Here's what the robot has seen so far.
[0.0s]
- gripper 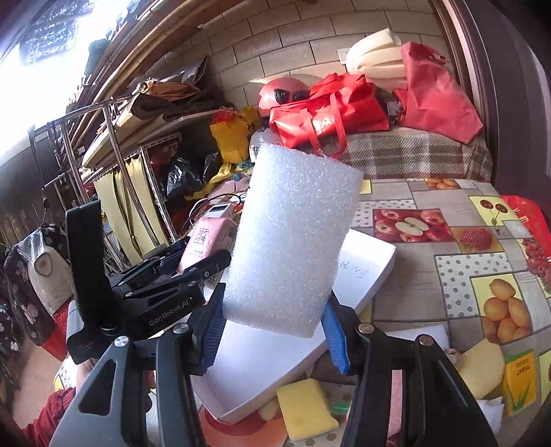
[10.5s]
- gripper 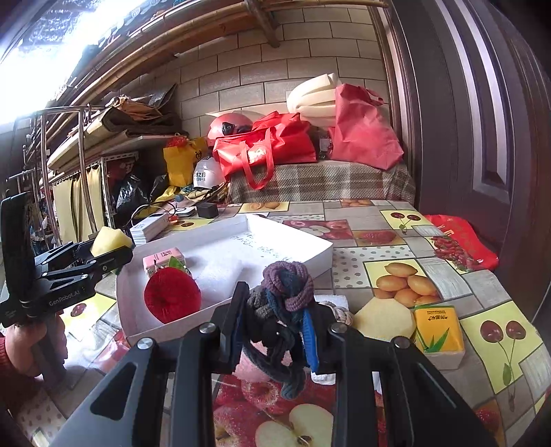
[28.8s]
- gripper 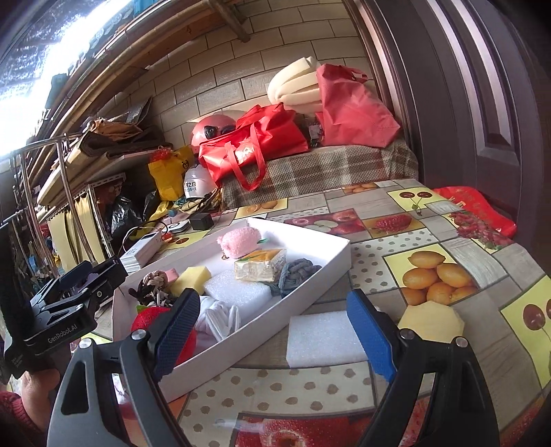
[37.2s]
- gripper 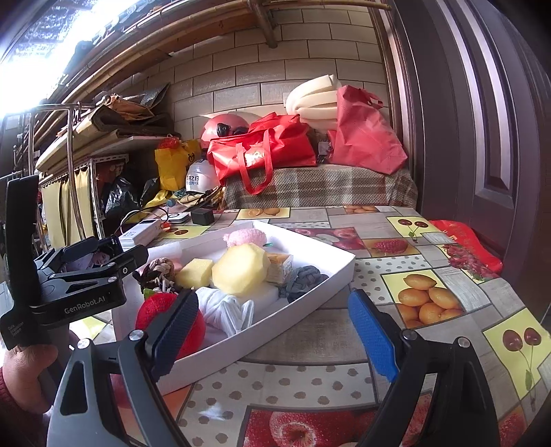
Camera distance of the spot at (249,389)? 0.146 m
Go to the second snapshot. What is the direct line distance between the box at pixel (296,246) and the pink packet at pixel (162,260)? 0.232 m
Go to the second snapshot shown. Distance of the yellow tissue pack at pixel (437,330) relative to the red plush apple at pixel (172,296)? 0.271 m
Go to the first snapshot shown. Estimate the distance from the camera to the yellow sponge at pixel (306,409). 0.134 m
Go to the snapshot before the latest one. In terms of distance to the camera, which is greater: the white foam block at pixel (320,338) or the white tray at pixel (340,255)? The white tray
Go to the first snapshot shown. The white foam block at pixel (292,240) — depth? 0.089 m
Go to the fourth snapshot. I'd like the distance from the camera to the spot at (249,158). 0.730 m
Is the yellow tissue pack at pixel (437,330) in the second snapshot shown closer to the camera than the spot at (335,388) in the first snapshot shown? Yes
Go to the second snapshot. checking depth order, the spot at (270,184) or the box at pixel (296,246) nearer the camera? The box at pixel (296,246)
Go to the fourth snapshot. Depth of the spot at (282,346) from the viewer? 0.193 m
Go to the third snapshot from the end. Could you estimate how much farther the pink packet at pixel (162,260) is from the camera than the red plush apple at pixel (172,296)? 0.115 m
